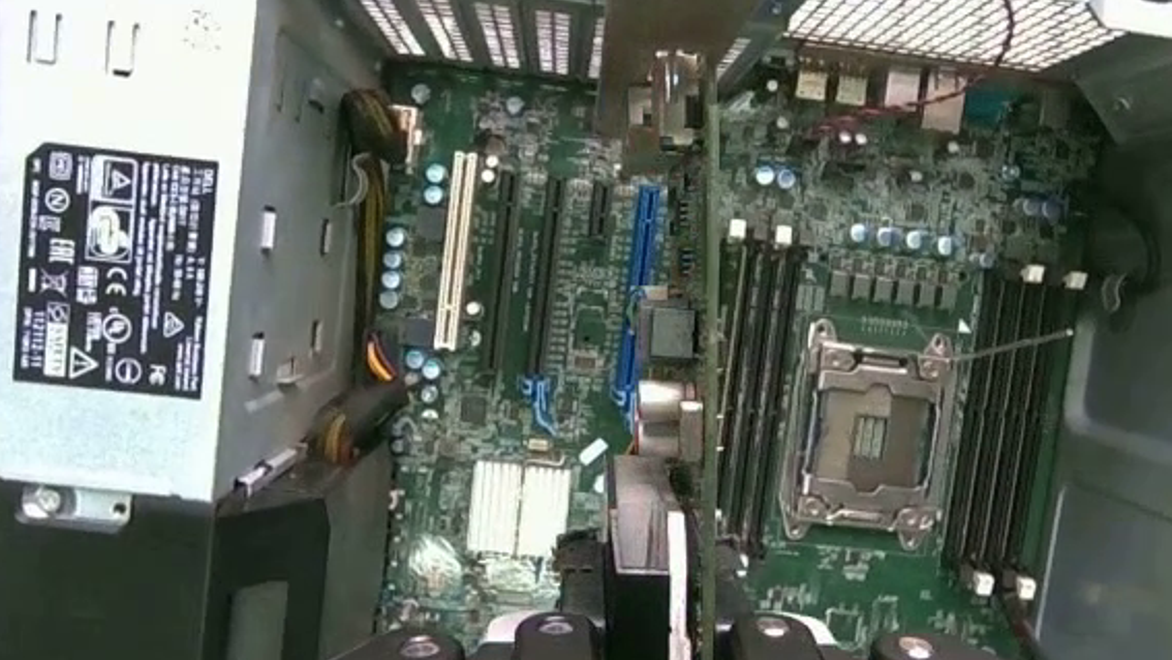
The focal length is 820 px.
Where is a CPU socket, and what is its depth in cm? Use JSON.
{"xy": [871, 406], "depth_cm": 37.5}
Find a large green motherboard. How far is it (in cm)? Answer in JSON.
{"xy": [875, 226], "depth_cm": 37.2}
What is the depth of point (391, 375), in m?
0.325
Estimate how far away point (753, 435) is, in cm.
37.3
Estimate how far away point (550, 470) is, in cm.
36.7
